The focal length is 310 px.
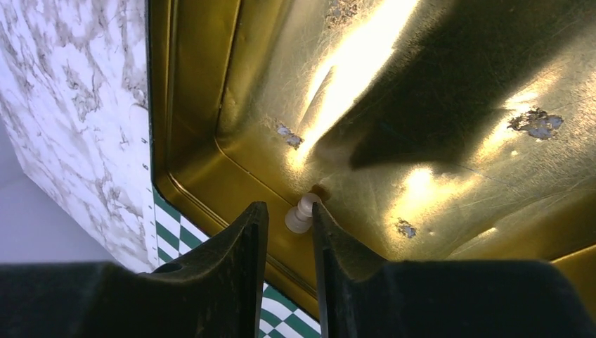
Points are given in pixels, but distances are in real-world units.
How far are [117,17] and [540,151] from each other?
0.742ft

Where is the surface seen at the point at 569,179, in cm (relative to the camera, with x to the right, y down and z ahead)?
(9.4, 0.3, 10.5)

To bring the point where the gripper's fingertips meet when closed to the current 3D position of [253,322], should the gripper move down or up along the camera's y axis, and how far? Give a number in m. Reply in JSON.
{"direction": "down", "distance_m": 0.033}

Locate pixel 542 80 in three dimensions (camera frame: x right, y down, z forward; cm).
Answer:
(7.5, -2.8, 9.3)

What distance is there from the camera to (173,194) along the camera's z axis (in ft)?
0.544

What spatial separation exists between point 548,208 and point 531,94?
0.047 meters

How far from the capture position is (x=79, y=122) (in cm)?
30.5

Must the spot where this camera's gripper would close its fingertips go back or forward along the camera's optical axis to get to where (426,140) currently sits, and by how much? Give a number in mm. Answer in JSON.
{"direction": "back", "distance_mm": 26}

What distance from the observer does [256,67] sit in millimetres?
147

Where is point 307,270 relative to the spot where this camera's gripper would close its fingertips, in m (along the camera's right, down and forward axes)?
(0.010, 0.036, 0.018)

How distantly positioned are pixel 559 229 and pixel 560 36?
2.88 inches

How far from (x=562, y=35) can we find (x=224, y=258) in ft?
0.368

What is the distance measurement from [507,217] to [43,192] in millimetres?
812

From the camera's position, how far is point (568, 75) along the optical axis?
0.090m

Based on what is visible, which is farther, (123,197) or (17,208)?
(17,208)

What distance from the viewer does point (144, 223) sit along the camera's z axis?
0.384m

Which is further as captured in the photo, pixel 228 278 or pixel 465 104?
pixel 465 104

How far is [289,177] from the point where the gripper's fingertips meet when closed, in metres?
0.035

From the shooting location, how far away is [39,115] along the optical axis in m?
0.356

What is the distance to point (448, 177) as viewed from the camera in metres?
0.128

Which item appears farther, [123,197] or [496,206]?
[123,197]

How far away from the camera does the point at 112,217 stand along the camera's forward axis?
1.461ft

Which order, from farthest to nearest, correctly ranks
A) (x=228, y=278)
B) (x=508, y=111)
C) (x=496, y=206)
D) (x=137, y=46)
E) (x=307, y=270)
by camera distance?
(x=137, y=46) > (x=307, y=270) > (x=496, y=206) > (x=508, y=111) > (x=228, y=278)

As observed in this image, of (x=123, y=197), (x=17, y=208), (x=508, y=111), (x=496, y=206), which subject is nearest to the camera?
(x=508, y=111)

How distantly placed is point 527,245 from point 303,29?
13.0 centimetres

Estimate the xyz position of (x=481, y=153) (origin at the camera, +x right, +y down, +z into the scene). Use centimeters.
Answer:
(6.9, -0.6, 11.6)

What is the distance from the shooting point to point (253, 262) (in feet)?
0.341
